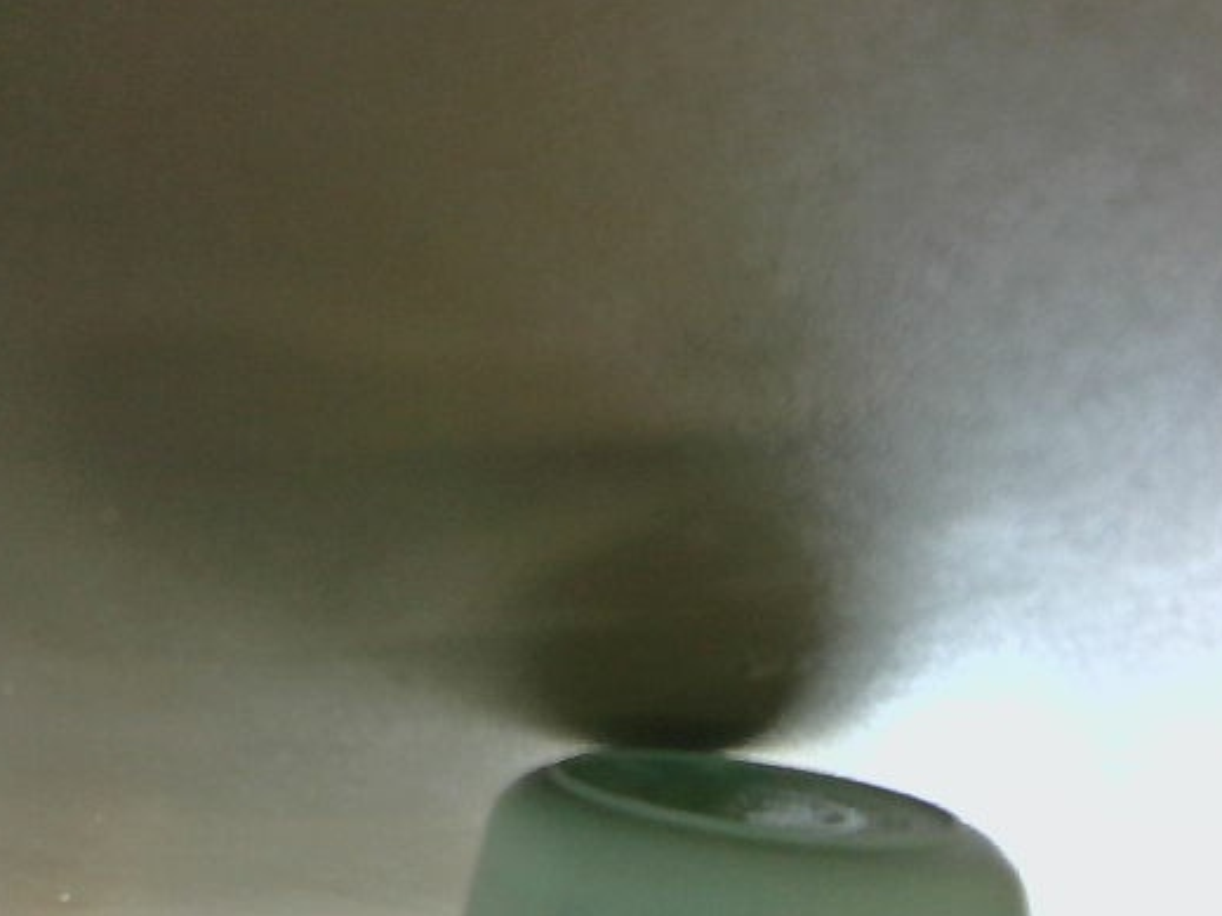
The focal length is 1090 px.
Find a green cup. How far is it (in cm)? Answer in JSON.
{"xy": [625, 853], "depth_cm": 9.7}
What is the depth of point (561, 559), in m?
0.09
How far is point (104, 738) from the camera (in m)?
0.13
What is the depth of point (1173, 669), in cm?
11.1
